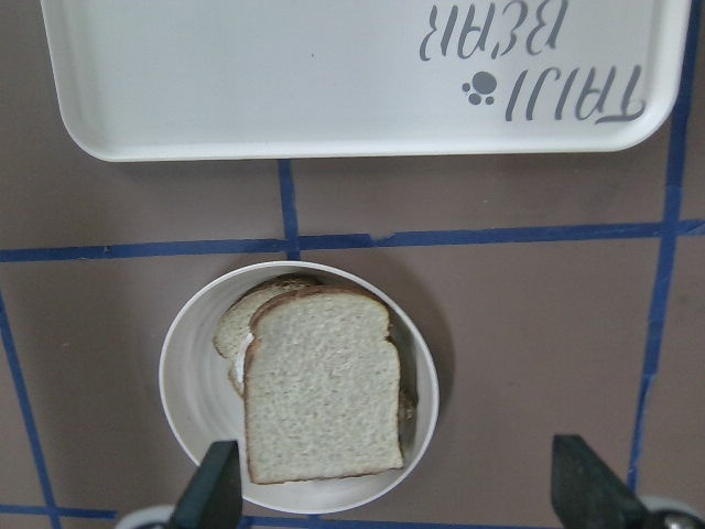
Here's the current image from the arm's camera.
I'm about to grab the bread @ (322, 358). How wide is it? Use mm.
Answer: My estimate is 101 mm.
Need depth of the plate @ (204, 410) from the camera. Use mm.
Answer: About 390 mm from the camera.
